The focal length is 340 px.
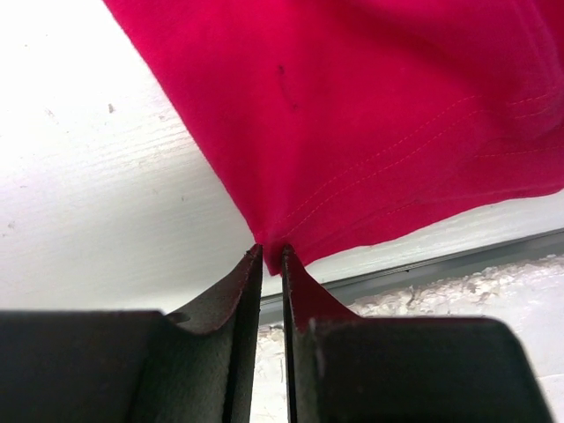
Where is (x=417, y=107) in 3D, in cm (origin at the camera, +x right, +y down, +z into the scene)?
(4.8, -4.0, 12.7)

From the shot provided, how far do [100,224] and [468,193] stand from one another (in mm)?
160

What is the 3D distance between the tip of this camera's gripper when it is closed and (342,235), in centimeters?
3.6

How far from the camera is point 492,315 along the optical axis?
17.6 cm

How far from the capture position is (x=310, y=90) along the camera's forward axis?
0.124 m

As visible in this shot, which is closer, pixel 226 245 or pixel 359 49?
pixel 359 49

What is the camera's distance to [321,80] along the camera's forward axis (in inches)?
4.83

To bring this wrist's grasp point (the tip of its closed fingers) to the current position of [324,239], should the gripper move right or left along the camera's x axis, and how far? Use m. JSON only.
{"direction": "right", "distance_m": 0.024}

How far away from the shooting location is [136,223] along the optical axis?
0.153m

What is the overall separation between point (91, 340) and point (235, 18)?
4.32 inches

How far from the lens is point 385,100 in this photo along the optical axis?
12.7cm

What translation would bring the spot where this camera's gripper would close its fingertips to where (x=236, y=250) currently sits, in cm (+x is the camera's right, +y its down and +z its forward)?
(-1.6, -0.7, 1.3)

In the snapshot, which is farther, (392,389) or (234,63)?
(234,63)

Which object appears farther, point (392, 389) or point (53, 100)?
point (53, 100)

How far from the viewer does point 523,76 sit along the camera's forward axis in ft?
0.391

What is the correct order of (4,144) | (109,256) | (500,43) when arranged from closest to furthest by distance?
(500,43) < (4,144) < (109,256)

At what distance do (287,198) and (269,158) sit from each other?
0.018 m

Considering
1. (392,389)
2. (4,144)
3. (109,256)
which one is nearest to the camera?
(392,389)

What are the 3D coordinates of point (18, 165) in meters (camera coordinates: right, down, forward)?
(-0.110, -0.020, 0.139)

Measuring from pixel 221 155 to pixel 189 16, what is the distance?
0.160 ft

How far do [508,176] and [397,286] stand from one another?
0.231 feet

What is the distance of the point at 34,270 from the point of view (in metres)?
0.163

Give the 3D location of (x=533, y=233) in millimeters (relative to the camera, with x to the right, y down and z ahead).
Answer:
(117, 9, 162)

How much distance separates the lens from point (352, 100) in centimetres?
12.6

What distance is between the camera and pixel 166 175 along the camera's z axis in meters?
0.143

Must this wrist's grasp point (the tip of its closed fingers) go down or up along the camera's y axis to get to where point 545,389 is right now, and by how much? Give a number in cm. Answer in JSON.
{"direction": "down", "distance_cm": 8.3}

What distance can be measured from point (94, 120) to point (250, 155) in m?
0.062
